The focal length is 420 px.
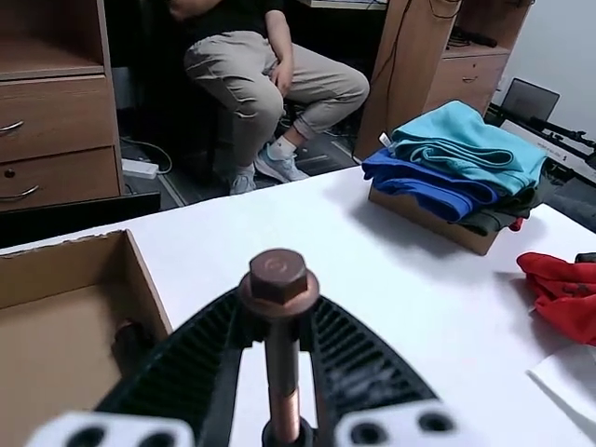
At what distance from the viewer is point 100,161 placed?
112.7 cm

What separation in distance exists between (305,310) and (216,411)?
38 millimetres

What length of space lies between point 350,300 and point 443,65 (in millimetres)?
1538

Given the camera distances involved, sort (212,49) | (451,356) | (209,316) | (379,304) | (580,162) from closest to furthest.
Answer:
(209,316)
(451,356)
(379,304)
(212,49)
(580,162)

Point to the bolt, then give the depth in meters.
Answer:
[277,277], 0.113 meters

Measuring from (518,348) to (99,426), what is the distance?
380 millimetres

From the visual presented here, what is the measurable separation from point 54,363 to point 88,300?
0.06 metres

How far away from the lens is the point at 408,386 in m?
0.09

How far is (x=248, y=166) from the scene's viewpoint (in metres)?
1.65

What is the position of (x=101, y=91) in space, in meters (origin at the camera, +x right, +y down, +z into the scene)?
(-0.473, -0.316, 1.016)

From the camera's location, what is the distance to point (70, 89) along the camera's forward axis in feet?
3.21

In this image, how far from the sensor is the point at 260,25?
1616 millimetres

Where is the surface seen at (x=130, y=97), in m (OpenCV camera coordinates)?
(-0.751, -0.562, 1.889)

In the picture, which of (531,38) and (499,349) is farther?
(531,38)

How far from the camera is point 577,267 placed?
0.38 m

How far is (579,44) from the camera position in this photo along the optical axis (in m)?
2.16

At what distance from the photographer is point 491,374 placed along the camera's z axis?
343mm

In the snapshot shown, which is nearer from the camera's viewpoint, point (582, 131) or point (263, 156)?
point (263, 156)
